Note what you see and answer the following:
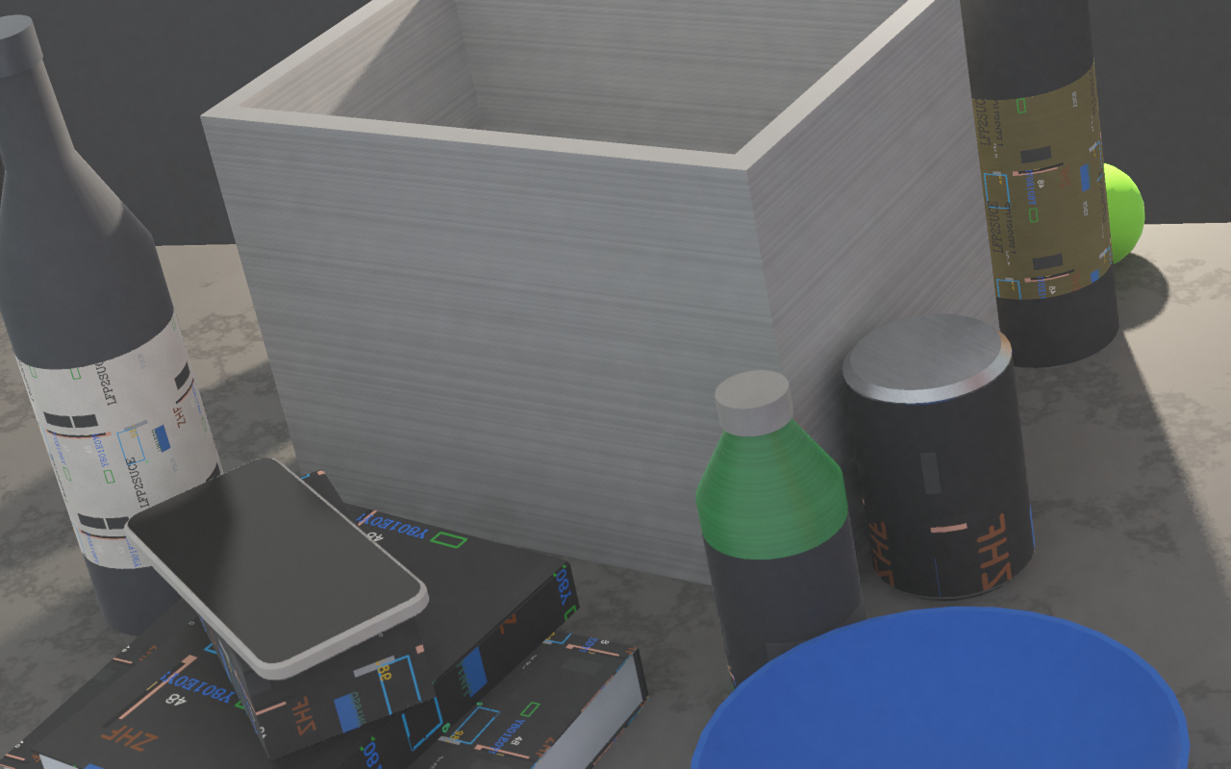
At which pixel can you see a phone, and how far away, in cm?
(275,568), 105.8 cm

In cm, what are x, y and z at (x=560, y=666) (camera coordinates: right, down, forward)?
(-2.4, 12.1, 109.9)

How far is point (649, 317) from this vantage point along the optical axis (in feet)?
3.67

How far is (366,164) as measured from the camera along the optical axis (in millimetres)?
1164

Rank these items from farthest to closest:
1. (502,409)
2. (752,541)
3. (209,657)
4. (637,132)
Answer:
(637,132) > (502,409) > (209,657) > (752,541)

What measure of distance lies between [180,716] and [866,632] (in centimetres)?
28.9

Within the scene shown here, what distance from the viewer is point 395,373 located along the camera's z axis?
4.025ft

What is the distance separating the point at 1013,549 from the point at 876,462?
0.08m

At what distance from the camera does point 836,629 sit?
3.443 feet

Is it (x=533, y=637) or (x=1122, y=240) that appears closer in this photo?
(x=533, y=637)

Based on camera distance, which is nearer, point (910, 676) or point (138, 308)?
point (910, 676)

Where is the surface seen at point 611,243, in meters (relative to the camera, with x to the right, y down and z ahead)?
(-0.002, -0.061, 1.108)

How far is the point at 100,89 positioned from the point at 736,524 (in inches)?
125.92

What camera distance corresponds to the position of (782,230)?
3.537ft

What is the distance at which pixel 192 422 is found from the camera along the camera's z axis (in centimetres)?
120.2

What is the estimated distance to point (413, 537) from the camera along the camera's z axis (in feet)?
3.82

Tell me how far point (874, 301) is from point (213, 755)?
35.7 centimetres

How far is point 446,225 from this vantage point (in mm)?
1157
